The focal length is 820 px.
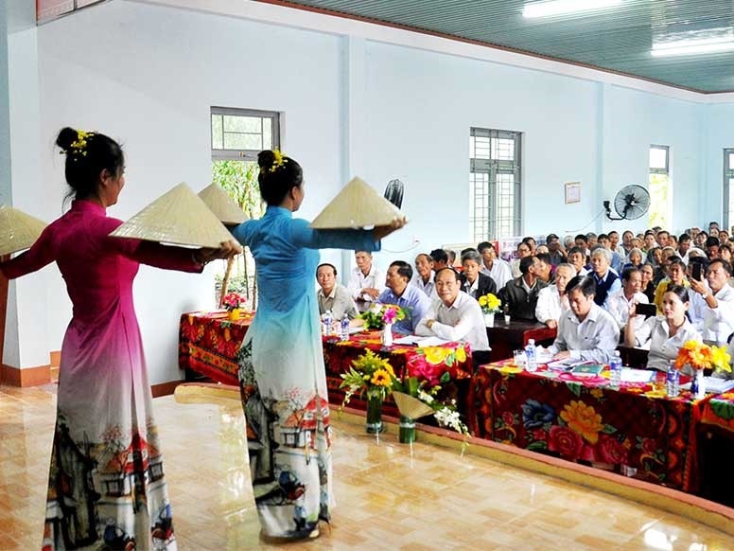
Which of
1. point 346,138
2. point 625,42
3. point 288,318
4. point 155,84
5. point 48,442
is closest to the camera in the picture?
point 288,318

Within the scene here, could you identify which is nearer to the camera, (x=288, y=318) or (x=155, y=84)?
(x=288, y=318)

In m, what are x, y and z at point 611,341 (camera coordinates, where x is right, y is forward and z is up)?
(1.57, 5.26, -0.42)

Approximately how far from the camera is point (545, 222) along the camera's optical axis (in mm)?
12176

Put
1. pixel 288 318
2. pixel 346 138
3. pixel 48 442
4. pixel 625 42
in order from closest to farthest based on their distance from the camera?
pixel 288 318, pixel 48 442, pixel 346 138, pixel 625 42

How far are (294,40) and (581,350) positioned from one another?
190 inches

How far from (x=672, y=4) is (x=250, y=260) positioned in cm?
523

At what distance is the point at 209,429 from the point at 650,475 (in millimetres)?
2715

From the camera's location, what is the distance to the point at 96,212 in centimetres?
269

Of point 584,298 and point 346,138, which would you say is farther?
point 346,138

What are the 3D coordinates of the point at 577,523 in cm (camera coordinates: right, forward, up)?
(95, 371, -112)

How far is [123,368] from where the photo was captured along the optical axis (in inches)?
108

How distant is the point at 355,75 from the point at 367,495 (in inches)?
233

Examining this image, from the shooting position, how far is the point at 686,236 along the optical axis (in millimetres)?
11881

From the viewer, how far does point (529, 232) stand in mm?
11855

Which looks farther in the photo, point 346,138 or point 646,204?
point 646,204

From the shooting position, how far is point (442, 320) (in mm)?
6034

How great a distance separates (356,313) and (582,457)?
2.76m

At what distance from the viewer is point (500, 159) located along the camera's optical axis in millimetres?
11454

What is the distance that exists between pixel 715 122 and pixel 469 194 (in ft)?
26.9

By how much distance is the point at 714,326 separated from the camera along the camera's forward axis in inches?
239

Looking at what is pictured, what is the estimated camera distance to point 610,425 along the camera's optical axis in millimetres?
4385

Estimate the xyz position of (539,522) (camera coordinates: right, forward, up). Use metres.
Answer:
(0.78, 3.71, -1.11)
